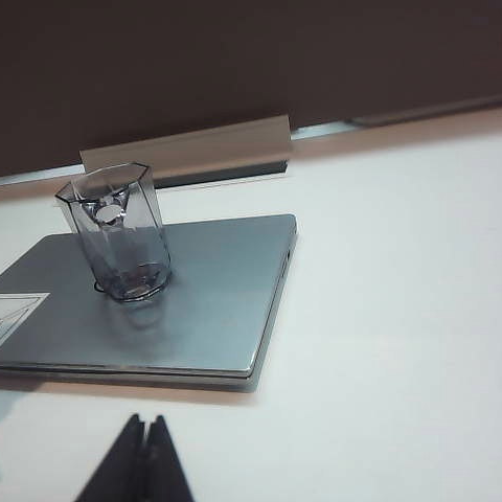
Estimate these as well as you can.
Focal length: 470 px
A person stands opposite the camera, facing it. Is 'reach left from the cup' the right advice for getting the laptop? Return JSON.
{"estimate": "yes"}

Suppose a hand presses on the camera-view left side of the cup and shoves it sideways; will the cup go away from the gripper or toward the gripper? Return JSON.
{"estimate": "toward the gripper"}

